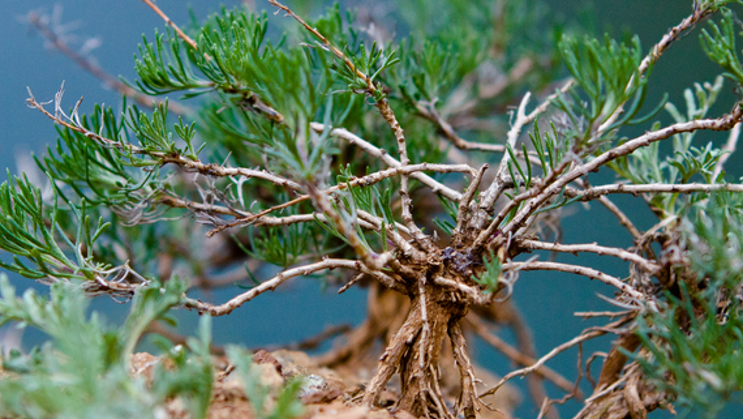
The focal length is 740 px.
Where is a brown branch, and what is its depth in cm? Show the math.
Position in the image: (153, 153)
Endpoints: (28, 106), (301, 189)
Size in the image = √((301 - 28)² + (189 - 106)²) = 285 px
Real size ≈ 9.3 cm
Depth = focal length × real size / size in the image = 740 × 9.3 / 285 = 24.1 cm
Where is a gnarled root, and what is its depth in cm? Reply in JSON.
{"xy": [425, 362], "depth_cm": 24.0}
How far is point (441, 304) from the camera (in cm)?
24.2
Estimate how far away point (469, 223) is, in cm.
24.2
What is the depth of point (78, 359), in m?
0.165
